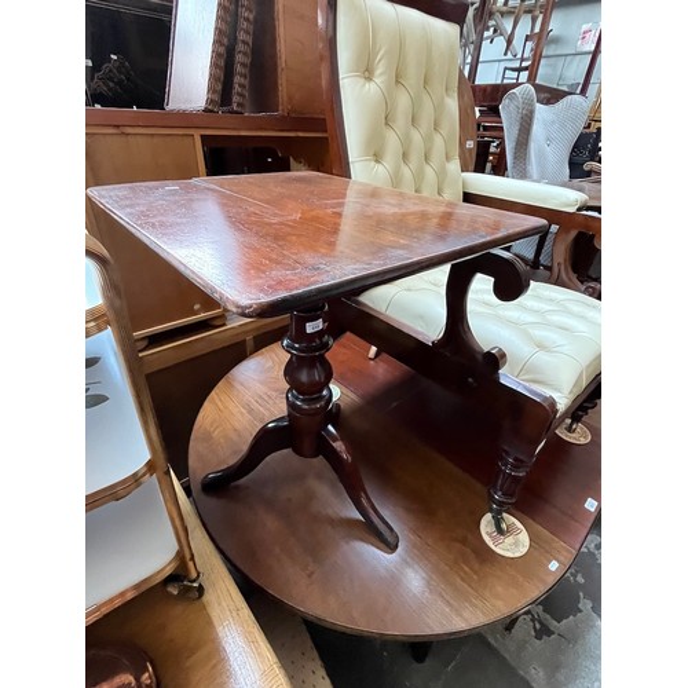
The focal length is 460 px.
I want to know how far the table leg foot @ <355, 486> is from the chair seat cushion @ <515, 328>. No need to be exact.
Approx. 19 inches

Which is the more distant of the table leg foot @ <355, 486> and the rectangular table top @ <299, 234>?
The table leg foot

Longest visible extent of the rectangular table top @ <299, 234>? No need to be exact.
Approx. 27 inches

